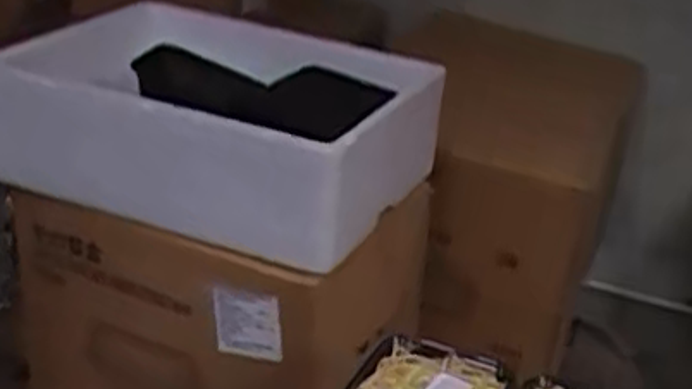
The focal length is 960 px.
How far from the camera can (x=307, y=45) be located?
1.537 metres

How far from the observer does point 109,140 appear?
1.363 m

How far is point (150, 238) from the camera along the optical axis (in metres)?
1.356

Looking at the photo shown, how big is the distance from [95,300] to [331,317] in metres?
0.374

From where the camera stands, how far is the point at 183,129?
132.9cm

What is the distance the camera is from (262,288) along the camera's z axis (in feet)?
4.294

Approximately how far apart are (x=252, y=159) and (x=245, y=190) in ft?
0.155

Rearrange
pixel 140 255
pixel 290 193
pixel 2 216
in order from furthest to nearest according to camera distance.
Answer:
1. pixel 2 216
2. pixel 140 255
3. pixel 290 193

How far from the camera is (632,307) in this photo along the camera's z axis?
8.347ft

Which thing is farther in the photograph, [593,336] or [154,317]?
[593,336]

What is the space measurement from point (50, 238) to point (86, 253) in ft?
0.238

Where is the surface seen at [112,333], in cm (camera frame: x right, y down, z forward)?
(-34.4, 20.6, 144.8)

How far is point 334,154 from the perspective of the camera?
123.4 cm

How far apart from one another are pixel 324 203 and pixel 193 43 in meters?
0.443

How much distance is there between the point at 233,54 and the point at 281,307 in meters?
0.441

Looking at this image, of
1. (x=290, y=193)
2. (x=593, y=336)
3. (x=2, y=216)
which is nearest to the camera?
(x=290, y=193)

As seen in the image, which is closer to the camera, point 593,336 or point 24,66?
point 24,66

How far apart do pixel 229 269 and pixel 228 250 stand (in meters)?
0.026

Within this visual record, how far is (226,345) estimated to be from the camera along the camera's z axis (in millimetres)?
1348

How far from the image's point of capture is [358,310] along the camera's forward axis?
1351mm

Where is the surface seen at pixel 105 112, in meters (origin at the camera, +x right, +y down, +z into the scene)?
(-0.329, -0.112, 1.361)

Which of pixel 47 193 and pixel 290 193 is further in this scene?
pixel 47 193

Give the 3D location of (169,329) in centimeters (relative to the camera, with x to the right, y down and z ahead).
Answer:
(-25.1, 19.3, 138.8)
